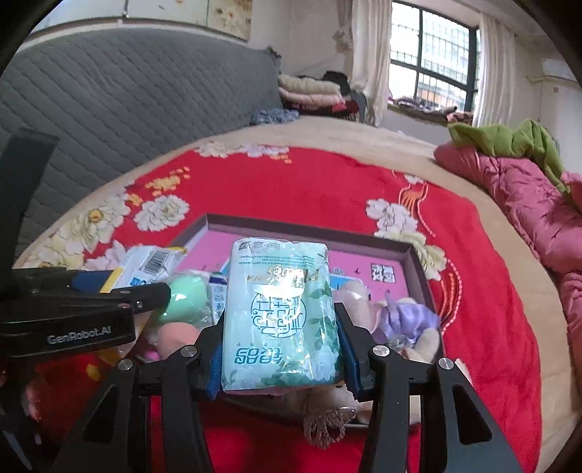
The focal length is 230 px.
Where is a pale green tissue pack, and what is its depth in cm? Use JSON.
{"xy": [279, 342], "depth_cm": 8.5}
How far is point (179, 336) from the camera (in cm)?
12.2
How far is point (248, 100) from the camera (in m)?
1.100
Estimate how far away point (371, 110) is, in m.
1.983
